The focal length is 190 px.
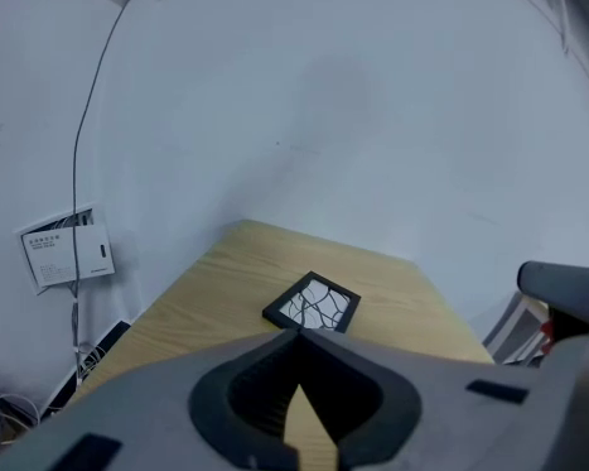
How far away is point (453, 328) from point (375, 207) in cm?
38.5

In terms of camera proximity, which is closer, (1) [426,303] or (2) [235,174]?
(1) [426,303]

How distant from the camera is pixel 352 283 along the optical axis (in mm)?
407

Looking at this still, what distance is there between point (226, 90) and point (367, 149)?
447 mm

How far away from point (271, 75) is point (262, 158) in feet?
0.800

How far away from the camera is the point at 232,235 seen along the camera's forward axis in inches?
18.77

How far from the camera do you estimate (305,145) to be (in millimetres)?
507

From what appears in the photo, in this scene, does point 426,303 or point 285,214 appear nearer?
point 426,303

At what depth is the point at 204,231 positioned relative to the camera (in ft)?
2.083

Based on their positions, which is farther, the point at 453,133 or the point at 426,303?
the point at 453,133

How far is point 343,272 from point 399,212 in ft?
0.934

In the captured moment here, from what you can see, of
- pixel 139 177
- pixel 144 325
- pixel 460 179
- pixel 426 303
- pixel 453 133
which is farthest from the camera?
pixel 139 177

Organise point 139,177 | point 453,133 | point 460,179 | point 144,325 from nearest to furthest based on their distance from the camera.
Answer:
point 144,325, point 453,133, point 460,179, point 139,177

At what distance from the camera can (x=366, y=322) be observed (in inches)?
11.94

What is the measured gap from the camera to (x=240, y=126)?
498mm

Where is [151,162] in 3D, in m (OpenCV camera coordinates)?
(-0.501, -0.256, 0.553)

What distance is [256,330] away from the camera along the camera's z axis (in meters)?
0.245

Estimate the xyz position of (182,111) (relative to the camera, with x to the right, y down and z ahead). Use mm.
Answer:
(-355, -390, 486)

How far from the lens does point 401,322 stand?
31.7 cm

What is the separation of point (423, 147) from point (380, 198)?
0.206 m

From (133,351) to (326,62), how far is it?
0.714 m

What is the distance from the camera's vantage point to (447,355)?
0.825 ft

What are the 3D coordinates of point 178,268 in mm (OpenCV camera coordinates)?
(-479, 137, 711)
